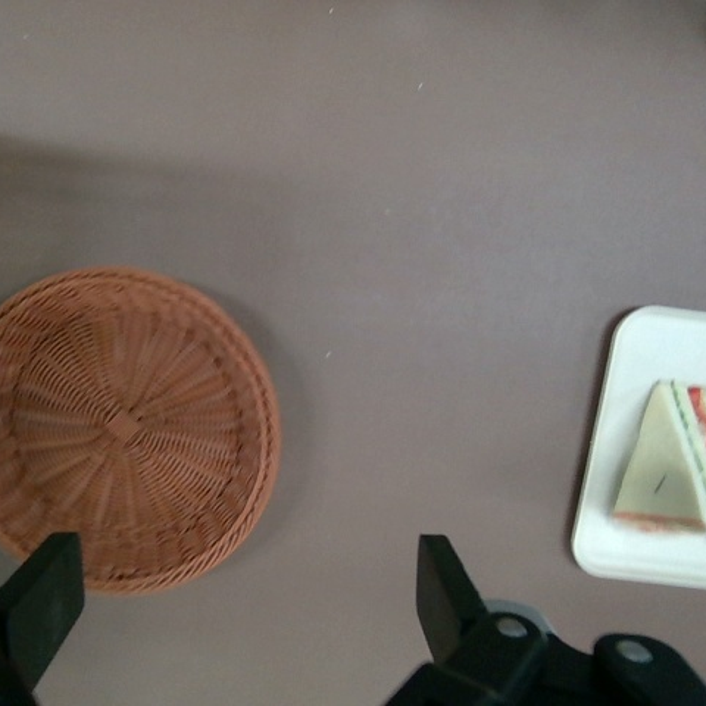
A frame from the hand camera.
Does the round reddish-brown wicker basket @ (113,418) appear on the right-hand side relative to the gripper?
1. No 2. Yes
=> 1
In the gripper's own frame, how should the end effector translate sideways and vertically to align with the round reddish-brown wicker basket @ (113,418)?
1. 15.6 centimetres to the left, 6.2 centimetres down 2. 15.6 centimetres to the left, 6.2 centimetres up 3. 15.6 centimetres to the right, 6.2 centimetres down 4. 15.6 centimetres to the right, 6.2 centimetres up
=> 1
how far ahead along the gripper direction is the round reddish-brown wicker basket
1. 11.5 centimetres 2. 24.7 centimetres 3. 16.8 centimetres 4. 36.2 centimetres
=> 4
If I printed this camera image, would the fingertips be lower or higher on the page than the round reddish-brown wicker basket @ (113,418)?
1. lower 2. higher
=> 1
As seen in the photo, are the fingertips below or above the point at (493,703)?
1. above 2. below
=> 1
